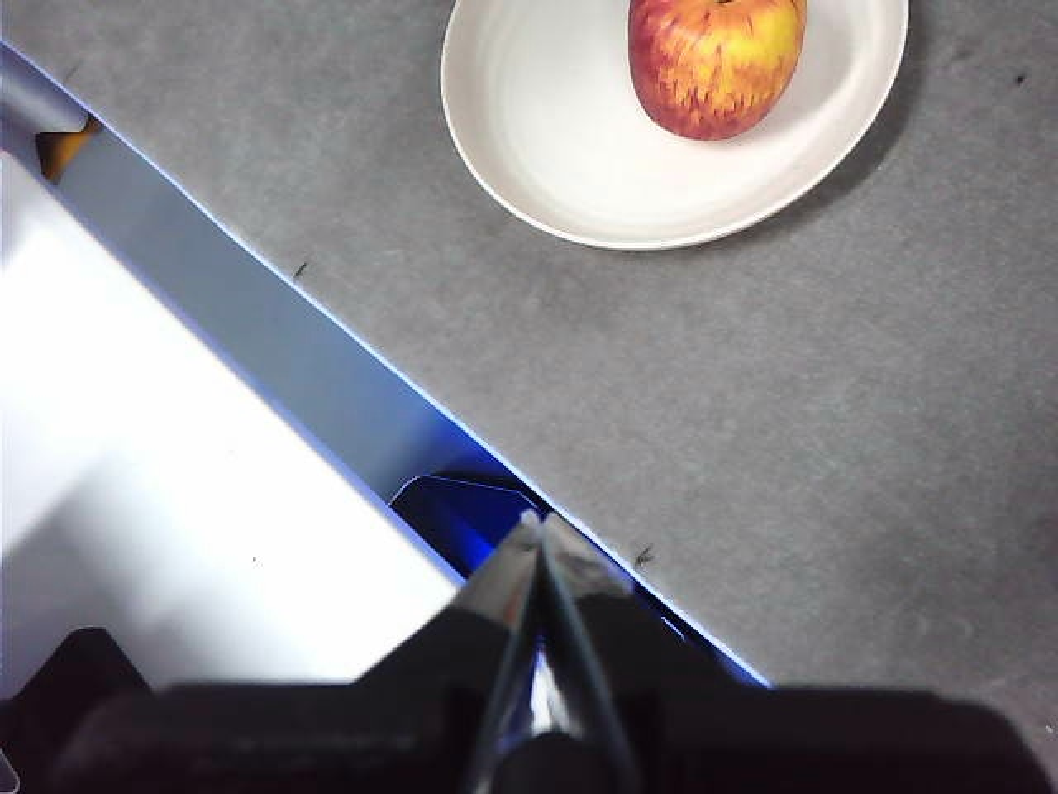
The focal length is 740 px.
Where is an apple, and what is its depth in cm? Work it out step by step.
Position in the image: (714, 62)
Opposite edges: (632, 70), (794, 70)
Size in pixels = 794 − 632 = 162 px
True size ≈ 6.2 cm
Depth = focal length × true size ÷ size in pixels = 740 × 6.2 ÷ 162 = 28.3 cm
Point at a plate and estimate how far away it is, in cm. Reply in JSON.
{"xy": [549, 124], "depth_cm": 35.5}
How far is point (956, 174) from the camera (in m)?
0.302
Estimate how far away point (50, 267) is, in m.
0.441
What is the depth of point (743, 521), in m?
0.293
